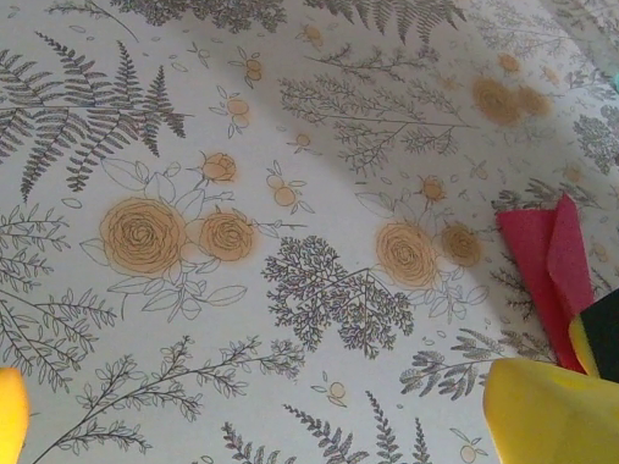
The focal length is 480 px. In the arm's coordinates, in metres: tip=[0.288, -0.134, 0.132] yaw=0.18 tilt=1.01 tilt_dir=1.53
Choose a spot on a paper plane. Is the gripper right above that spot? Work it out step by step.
Paper plane: pixel (541, 257)
Going straight down, the gripper lands at: (159, 437)
Gap right in the image: about 0.226 m
Gap up in the image: about 0.105 m
Image right, in the arm's axes = (cos(yaw), sin(yaw)) = (cos(0.18), sin(0.18)) = (0.984, 0.179)
Image up, in the arm's axes = (-sin(yaw), cos(yaw)) = (-0.179, 0.984)
Move = gap right * image right + gap up * image up = 0.226 * (0.984, 0.179) + 0.105 * (-0.179, 0.984) = (0.204, 0.144) m
New position = tip + move = (0.288, -0.134) + (0.204, 0.144) = (0.492, 0.010) m
Distance to move = sqrt(0.204^2 + 0.144^2) = 0.250 m
Lined up (within 0.02 m)? 0.250 >= 0.02, so no
